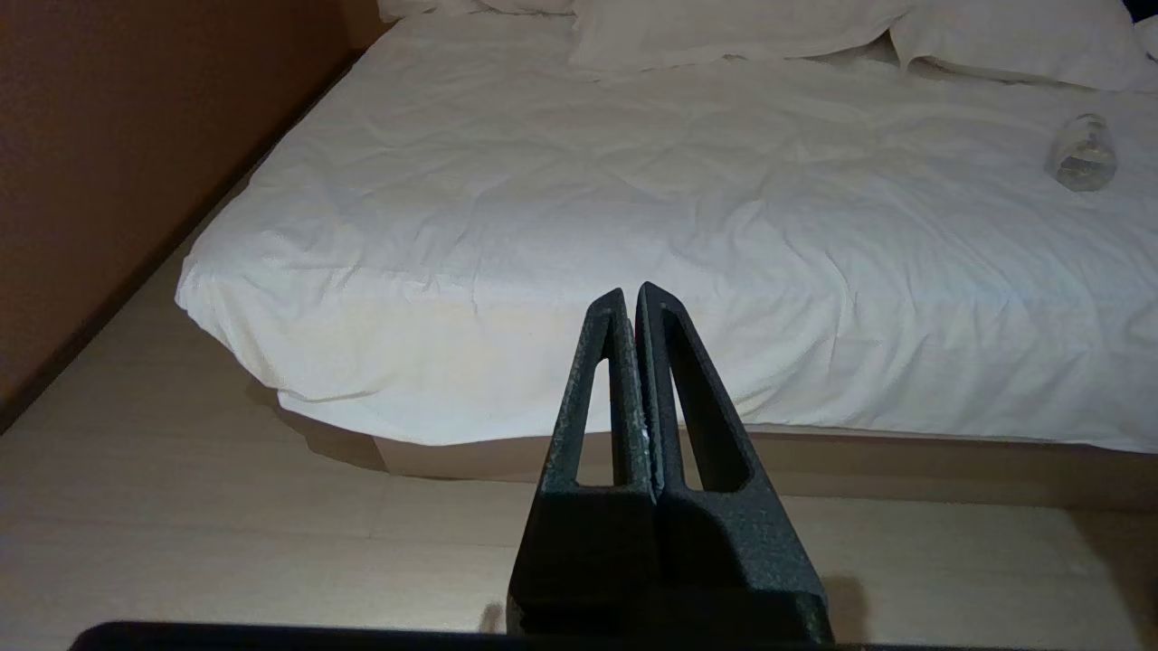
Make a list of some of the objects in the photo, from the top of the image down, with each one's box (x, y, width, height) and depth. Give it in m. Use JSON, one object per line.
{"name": "white pillow", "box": [889, 0, 269, 90], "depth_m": 1.012}
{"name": "white bed", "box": [176, 14, 982, 438], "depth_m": 0.717}

